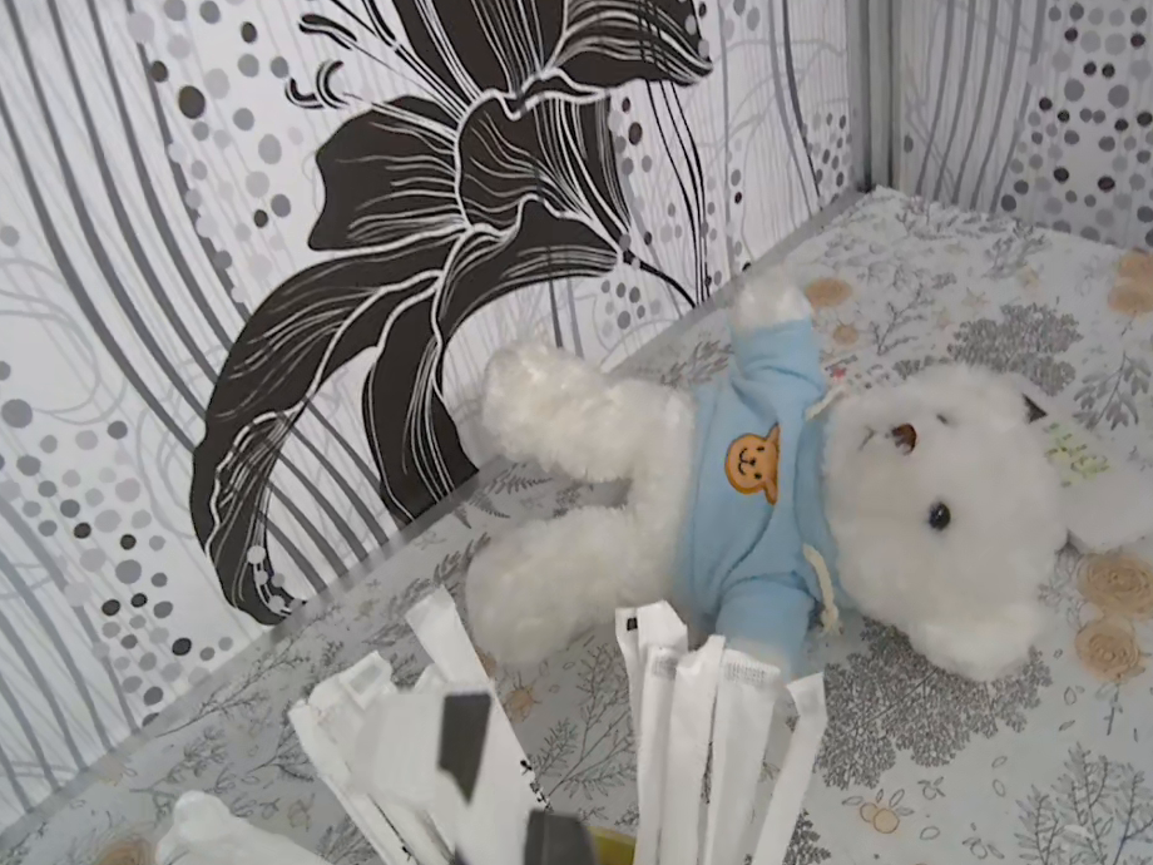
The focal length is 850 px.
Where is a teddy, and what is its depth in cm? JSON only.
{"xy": [808, 500], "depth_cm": 42.8}
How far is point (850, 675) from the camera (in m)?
0.446
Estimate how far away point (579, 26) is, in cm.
59.9
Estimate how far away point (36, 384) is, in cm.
46.9
